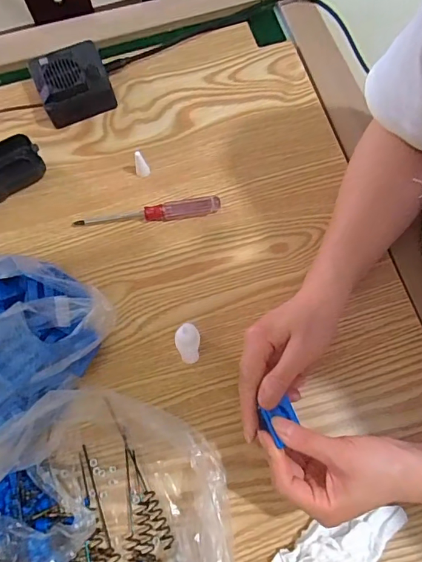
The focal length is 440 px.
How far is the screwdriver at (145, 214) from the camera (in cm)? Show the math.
Edge pixels: (72, 226), (220, 202)
Actual span parallel to the image plane ≈ 15.6 cm
Span in the image = √((220 - 72)² + (226 - 202)²) = 150 px
Depth = focal length × actual span / span in the image = 440 × 15.6 / 150 = 45.8 cm
